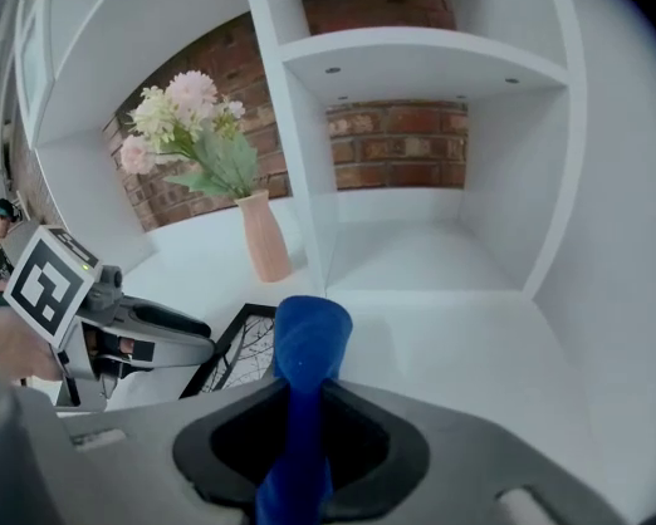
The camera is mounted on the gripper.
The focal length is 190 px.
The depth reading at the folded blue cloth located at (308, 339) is one hundred nine millimetres.
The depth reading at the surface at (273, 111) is three hundred seventy-five millimetres.
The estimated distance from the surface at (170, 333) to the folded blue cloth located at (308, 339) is one hundred thirty-four millimetres.
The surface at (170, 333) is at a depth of one hundred thirty-one millimetres.
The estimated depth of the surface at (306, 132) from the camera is one hundred sixty-nine millimetres.
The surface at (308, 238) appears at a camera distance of one hundred ninety-four millimetres.
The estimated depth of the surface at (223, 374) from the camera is one hundred forty-seven millimetres.
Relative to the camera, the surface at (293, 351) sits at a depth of one hundred four millimetres.
